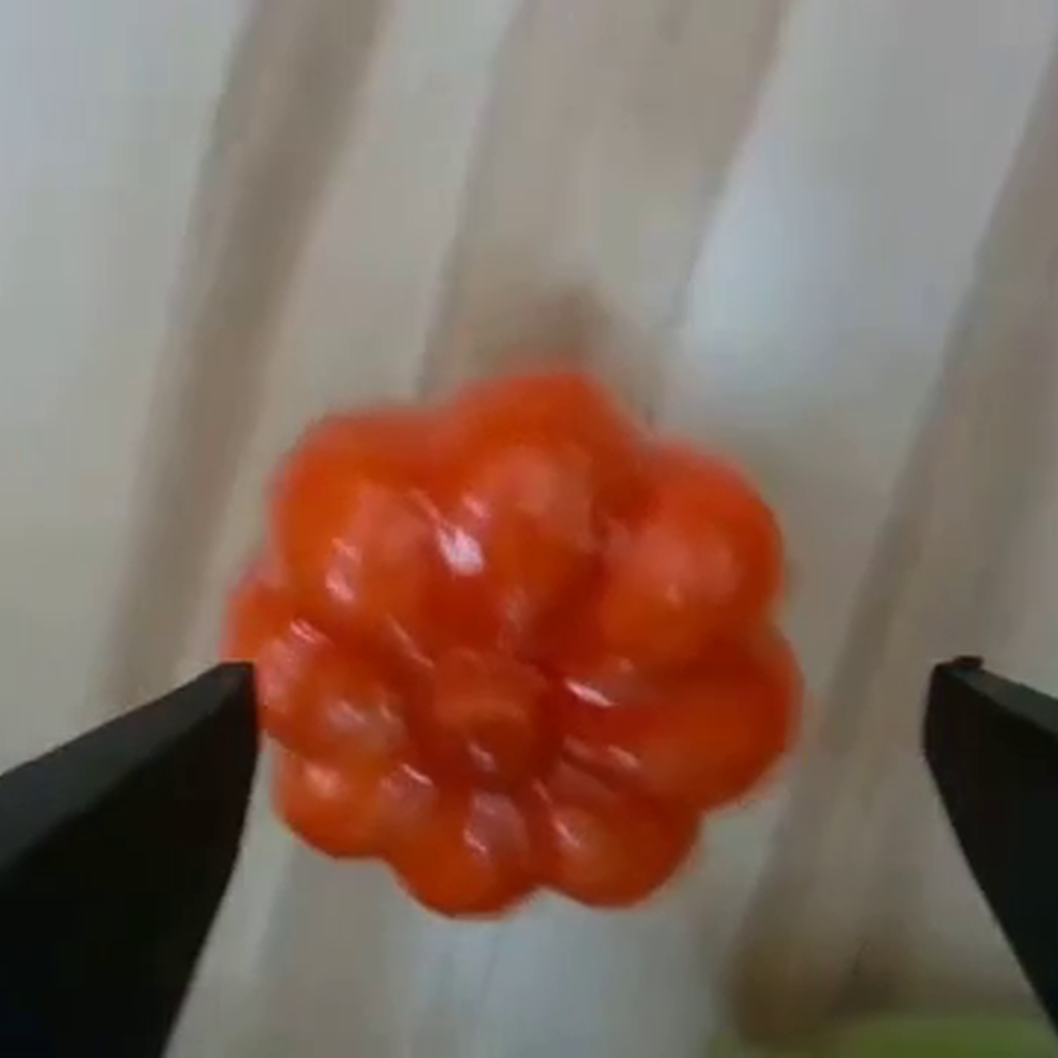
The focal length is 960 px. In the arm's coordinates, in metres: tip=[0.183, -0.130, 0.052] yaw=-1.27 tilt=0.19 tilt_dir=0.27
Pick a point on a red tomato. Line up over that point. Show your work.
Red tomato: at (509, 621)
Spot straight below the gripper: (593, 685)
Offset right in the picture ≈ -0.010 m
Offset up in the picture ≈ 0.008 m
Picture right, in the arm's axes = (cos(yaw), sin(yaw)) = (cos(-1.27), sin(-1.27)) = (0.296, -0.955)
Picture up, in the arm's axes = (-sin(yaw), cos(yaw)) = (0.955, 0.296)
Move = offset right × picture right + offset up × picture up = -0.010 × (0.296, -0.955) + 0.008 × (0.955, 0.296) = (0.005, 0.012) m
Goal = tip + move = (0.183, -0.130) + (0.005, 0.012) = (0.188, -0.118) m
Length of the move = √(0.005² + 0.012²) = 0.013 m
Lined up already (within 0.02 m)? 0.013 < 0.02, so yes
